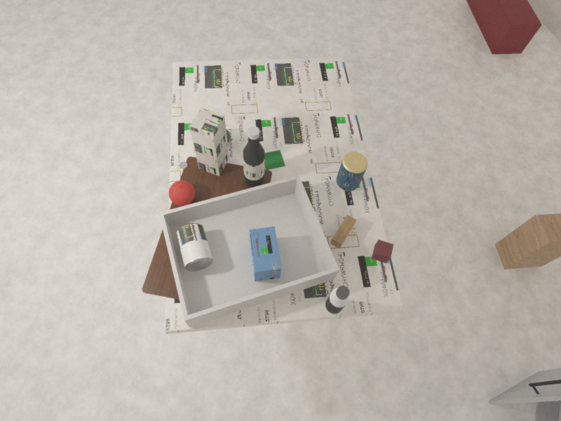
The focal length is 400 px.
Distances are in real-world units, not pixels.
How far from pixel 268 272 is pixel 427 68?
76.28 inches

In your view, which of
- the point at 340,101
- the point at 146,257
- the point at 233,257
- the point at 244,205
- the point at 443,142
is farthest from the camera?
the point at 443,142

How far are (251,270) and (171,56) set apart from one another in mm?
1728

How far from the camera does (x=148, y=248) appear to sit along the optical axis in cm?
177.9

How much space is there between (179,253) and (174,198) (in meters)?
0.155

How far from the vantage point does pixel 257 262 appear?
1.013m

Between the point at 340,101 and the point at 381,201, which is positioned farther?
the point at 381,201

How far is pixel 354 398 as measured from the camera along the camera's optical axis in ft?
5.063

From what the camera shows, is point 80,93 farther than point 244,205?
Yes

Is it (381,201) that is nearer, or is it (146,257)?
(146,257)

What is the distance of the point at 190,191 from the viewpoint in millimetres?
1125

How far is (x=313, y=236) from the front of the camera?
1.138 metres

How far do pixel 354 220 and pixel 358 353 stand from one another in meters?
0.742

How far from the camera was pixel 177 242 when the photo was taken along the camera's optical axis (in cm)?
110.8

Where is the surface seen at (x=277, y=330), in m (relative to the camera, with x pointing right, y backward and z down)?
(-0.013, -1.644, 0.496)

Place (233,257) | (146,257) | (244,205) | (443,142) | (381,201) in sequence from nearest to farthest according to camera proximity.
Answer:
(233,257), (244,205), (146,257), (381,201), (443,142)

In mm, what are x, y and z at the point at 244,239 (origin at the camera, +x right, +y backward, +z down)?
(-102, -1123, 82)

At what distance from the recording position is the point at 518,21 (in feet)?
7.583

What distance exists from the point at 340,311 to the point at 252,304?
8.94 inches

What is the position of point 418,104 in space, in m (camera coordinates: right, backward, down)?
(0.785, -2.260, -0.602)

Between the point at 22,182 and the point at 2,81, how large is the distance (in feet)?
2.271

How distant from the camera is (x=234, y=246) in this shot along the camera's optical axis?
43.76 inches

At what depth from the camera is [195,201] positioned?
1.174 m
